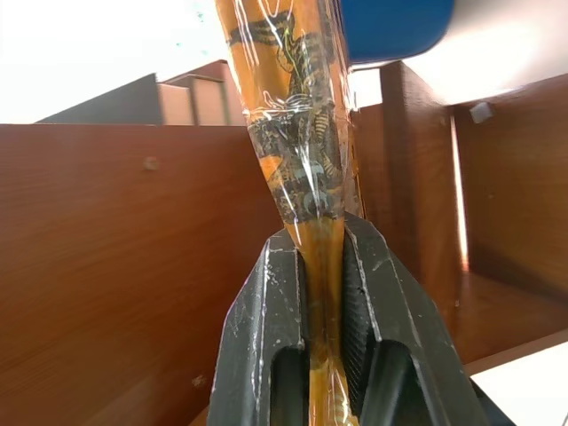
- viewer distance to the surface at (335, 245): 0.074 meters
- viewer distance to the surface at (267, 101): 0.069 meters
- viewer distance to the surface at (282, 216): 0.074 meters
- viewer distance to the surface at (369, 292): 0.064 meters
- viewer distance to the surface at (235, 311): 0.067 meters
